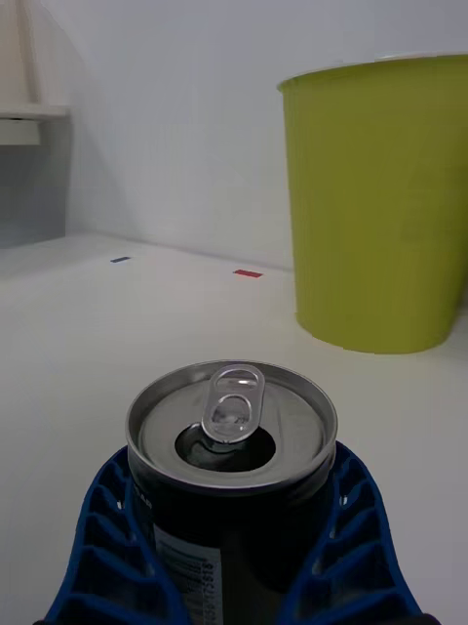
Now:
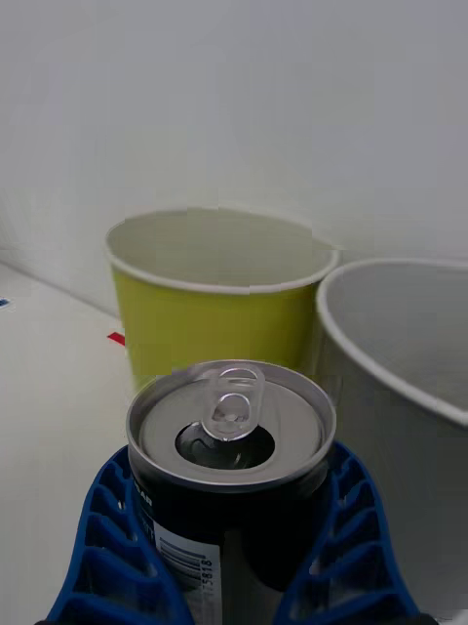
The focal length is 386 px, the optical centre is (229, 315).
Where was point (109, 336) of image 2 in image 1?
[236, 272]
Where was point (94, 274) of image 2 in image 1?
[212, 222]
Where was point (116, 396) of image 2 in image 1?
[257, 306]
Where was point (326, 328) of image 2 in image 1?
out of view
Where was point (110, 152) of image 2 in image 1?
[240, 82]
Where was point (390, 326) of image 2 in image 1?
out of view
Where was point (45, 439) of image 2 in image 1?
[196, 332]
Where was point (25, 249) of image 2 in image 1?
[140, 216]
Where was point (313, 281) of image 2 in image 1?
out of view
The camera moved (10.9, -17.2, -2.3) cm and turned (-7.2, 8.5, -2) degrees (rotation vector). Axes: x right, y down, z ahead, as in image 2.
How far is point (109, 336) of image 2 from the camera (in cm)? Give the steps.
Same point in image 1: (236, 272)
Lens distortion: small
Without the rotation = (236, 272) rotated by (7.2, -8.5, 2) degrees = (180, 221)
Shift in y = 221 - 336 = -115 px
Pixels from centre = 221 - 315 = -94 px
Depth = (focal length * move down - pixels from centre * move ahead) / shift = (386 * (-17.2) - (-94) * (-2.3)) / (-115) = (-6639.2 - 216.2) / (-115) = -6855.4 / (-115) = 59.6 cm
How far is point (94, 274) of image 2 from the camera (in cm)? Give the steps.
Same point in image 1: (212, 222)
Lens distortion: small
Without the rotation = (212, 222) rotated by (7.2, -8.5, 2) degrees = (156, 165)
Shift in y = 165 - 274 = -109 px
Pixels from centre = 165 - 315 = -150 px
Depth = (focal length * move down - pixels from centre * move ahead) / shift = (386 * (-17.2) - (-150) * (-2.3)) / (-109) = (-6639.2 - 345) / (-109) = -6984.2 / (-109) = 64.1 cm
